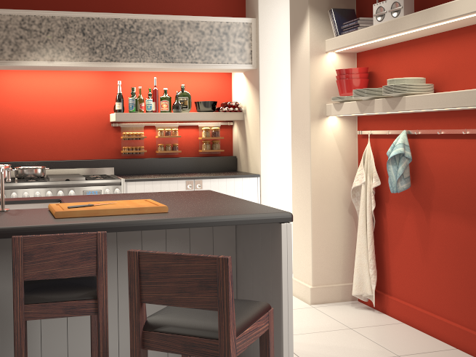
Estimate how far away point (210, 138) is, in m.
6.981
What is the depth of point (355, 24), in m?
4.998
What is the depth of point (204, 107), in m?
6.894
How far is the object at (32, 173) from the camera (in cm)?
630.3
